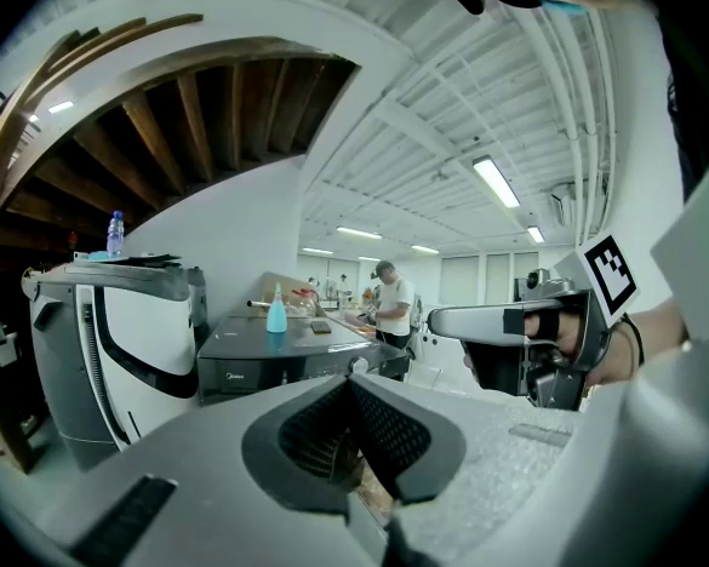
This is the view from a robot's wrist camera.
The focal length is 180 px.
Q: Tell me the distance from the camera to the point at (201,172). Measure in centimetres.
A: That's 114 cm.
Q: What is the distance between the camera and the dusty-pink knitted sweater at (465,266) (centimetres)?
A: This photo doesn't show any dusty-pink knitted sweater.
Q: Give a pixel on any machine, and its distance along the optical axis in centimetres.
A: (289,359), 49 cm
